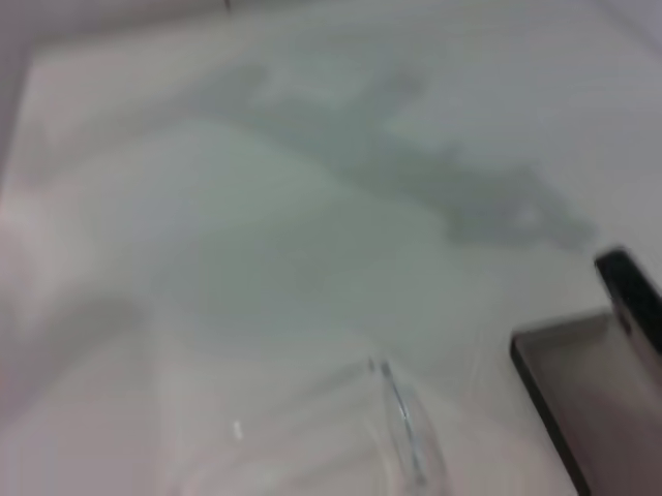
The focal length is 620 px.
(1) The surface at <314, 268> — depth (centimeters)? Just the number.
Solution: 41.8
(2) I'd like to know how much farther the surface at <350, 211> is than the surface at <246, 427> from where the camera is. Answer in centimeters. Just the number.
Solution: 10.9
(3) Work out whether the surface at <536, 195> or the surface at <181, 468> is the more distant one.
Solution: surface at <536, 195>
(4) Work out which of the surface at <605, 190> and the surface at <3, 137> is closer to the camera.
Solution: surface at <605, 190>
